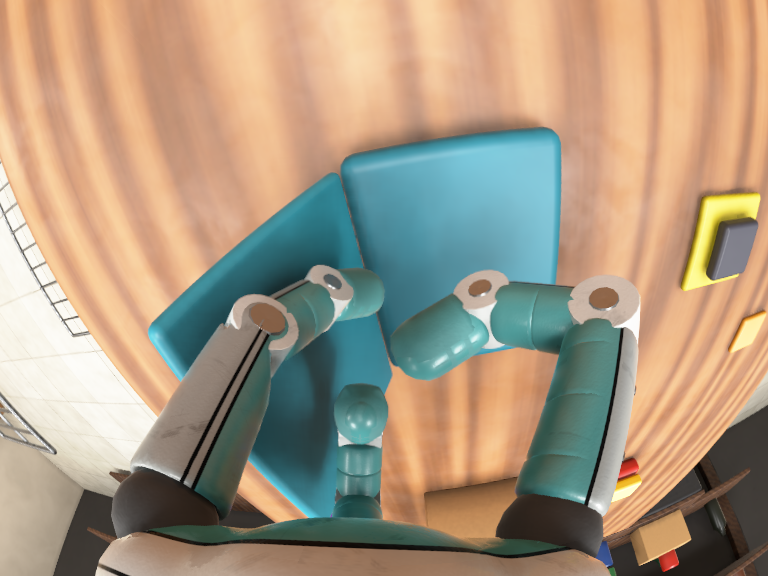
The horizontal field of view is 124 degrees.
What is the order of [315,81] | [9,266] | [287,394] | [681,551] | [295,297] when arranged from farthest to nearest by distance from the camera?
1. [681,551]
2. [9,266]
3. [315,81]
4. [287,394]
5. [295,297]

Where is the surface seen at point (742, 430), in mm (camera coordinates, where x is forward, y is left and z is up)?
(1966, -3512, -1396)

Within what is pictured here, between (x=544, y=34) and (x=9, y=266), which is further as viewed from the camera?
(x=9, y=266)

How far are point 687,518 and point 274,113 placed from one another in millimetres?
2852

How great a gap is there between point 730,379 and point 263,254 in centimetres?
55.4

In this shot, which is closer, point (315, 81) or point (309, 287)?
point (309, 287)

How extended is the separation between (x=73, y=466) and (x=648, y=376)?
4.53 m

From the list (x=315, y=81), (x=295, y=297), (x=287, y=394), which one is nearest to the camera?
(x=295, y=297)

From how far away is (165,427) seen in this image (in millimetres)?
49

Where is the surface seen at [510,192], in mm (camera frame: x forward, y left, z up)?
(158, -61, 46)

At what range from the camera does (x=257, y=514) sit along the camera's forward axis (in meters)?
2.13

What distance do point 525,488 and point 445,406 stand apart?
0.24 metres

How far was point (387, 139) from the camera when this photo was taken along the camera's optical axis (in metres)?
0.16

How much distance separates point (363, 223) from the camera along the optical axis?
169mm

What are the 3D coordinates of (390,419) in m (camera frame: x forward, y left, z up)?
(0.288, -0.006, -0.112)

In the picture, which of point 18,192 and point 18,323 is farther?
point 18,323

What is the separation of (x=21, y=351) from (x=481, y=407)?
8.623ft

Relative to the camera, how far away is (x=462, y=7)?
0.405ft

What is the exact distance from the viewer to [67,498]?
2509 millimetres

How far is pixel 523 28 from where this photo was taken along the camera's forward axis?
0.13 metres

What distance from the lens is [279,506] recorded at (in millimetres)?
424

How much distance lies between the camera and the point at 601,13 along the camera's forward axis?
4.59 inches

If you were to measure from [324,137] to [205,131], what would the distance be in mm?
64
